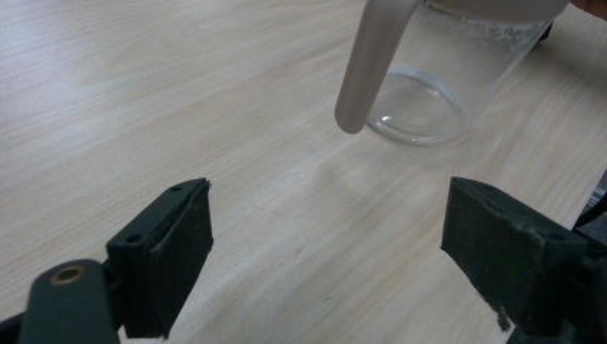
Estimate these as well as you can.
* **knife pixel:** Can't see any knife
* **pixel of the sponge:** Not found
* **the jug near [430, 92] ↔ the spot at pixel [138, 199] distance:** 15.1 centimetres
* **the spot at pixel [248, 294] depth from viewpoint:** 12.4 centimetres
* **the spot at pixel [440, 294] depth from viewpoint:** 13.3 centimetres
